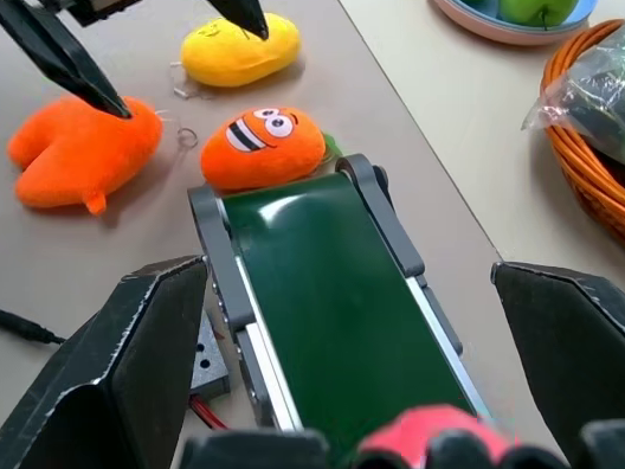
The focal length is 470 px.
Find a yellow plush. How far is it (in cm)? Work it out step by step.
Pixel: (240, 50)
Edges: (180, 58), (300, 45)
Size in the image = √((300 - 180)² + (58 - 45)²) = 121 px
Actual size ≈ 10.5 cm
Depth = focal length · actual size / size in the image = 470 · 10.5 / 121 = 40.8 cm
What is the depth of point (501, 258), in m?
0.348
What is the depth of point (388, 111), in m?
0.428
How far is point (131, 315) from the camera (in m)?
0.067
